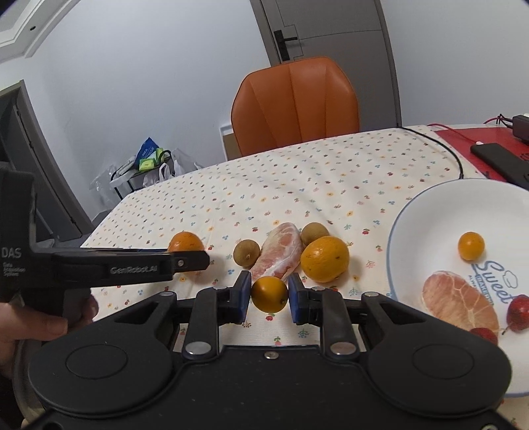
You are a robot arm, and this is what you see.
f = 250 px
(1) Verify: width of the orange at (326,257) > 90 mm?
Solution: no
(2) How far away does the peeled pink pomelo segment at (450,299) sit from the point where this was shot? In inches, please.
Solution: Its depth is about 5.0 in.
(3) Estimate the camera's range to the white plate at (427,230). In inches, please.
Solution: Depth: 7.2 in.
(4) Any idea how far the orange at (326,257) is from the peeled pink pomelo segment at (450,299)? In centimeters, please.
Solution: About 10.0 cm.
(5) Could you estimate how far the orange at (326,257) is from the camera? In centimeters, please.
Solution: Roughly 18.3 cm.
